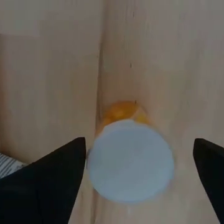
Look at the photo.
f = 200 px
<question>Distance from the end of the fingers to the upright orange medicine bottle at x=130, y=160, please. Reply in plain English.</question>
<answer>Straight-line range from the fingertips to the upright orange medicine bottle at x=130, y=160: 0.014 m.</answer>
